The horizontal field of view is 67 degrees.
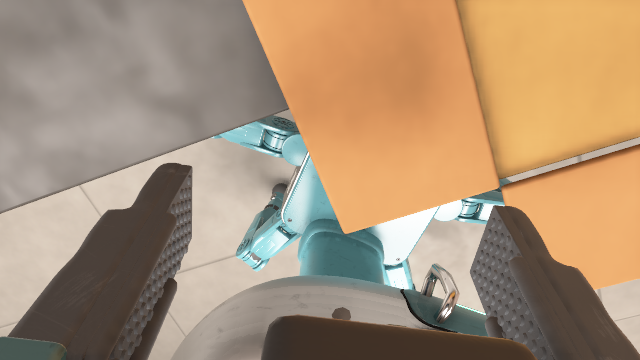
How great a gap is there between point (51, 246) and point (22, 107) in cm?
131.1

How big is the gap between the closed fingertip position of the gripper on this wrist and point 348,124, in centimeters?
4.7

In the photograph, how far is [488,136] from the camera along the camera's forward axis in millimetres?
192

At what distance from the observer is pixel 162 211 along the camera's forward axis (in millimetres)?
125

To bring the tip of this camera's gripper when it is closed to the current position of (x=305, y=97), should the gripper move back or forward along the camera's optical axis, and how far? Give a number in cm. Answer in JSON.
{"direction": "forward", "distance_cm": 2.6}

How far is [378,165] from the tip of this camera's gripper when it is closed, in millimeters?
47

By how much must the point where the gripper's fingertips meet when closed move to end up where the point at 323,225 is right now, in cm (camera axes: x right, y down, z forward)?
(0.1, 7.4, 77.2)

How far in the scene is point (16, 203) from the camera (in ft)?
0.729

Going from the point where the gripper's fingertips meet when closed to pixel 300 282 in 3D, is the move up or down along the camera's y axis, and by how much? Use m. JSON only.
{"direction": "down", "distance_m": 0.049}

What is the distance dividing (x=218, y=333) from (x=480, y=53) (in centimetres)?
20.3

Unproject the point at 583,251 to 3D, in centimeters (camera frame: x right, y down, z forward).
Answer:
(11.8, 3.2, 21.5)

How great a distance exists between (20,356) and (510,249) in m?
0.119

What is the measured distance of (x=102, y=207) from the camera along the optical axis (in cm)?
126.8

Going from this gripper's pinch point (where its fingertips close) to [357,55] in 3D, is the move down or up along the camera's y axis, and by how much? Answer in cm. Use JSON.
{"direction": "up", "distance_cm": 5.9}

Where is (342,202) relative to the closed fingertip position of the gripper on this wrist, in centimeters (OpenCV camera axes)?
(0.4, -0.4, 4.8)

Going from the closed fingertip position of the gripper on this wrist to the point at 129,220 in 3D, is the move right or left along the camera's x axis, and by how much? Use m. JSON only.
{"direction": "left", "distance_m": 0.053}

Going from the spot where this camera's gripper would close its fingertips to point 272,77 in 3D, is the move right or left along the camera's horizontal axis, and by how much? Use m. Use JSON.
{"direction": "left", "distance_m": 0.025}

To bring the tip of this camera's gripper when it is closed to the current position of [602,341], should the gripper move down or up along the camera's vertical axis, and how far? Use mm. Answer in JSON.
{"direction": "down", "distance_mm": 21}

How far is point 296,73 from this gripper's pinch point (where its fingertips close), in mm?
60

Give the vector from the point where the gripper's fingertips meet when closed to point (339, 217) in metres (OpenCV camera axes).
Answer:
(0.002, 0.003, 0.052)
